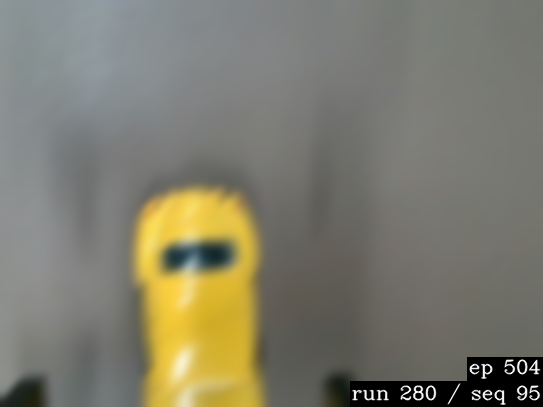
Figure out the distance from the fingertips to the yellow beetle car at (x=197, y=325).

2 cm

